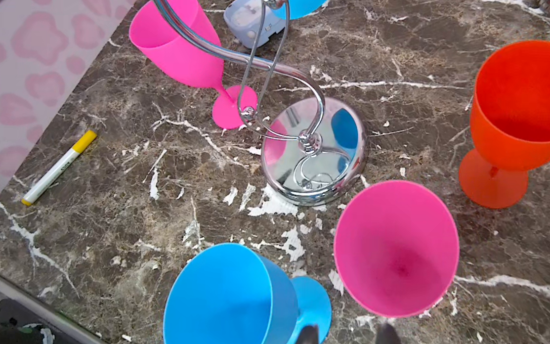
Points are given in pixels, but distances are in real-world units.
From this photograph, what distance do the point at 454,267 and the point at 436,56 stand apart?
1.111 feet

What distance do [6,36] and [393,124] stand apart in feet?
2.227

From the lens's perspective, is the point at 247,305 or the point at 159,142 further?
the point at 159,142

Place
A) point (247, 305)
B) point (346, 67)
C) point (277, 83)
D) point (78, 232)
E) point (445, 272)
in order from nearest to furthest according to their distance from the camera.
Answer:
1. point (445, 272)
2. point (247, 305)
3. point (346, 67)
4. point (277, 83)
5. point (78, 232)

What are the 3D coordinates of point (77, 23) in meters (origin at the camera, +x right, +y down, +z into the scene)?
(-0.381, -0.280, 0.748)

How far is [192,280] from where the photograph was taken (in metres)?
0.280

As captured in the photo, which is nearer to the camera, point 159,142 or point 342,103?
point 342,103

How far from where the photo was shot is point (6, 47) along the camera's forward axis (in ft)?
2.221

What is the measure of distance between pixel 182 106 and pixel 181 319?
37.7cm

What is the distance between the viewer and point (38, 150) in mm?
671

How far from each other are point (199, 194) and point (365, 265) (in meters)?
0.300

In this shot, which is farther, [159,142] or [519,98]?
[159,142]

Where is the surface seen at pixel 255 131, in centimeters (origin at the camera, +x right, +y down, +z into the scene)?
(-2.4, -5.5, 49.3)

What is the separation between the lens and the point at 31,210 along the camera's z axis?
61.7 cm

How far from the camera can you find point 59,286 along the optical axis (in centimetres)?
53.8

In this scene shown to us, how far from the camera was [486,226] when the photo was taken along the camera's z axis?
0.330 meters

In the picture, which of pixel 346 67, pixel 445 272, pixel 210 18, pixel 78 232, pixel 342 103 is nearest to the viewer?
pixel 445 272

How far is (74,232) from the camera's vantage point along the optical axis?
0.565m

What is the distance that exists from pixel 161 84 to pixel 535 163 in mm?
573

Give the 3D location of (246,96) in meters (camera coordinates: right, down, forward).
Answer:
(-0.039, -0.112, 0.534)

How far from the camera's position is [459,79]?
0.401m

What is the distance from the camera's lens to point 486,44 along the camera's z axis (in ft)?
1.321

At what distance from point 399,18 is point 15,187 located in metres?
0.679
